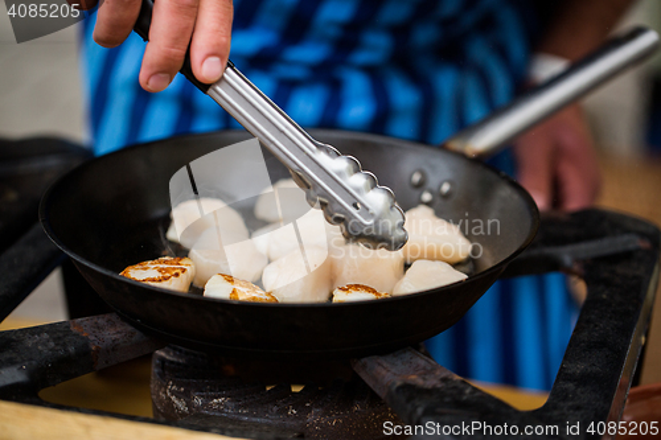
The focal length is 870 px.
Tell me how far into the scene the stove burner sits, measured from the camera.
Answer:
around 47.8 cm
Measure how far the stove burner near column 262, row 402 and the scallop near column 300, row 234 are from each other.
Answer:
around 9.9 cm
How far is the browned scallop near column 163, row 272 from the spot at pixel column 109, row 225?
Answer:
around 7.9 cm
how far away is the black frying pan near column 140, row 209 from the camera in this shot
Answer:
around 55.9 cm
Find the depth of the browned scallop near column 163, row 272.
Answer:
around 47.7 cm
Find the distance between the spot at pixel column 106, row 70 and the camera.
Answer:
around 71.9 cm
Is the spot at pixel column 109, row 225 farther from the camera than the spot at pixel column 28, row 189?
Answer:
no
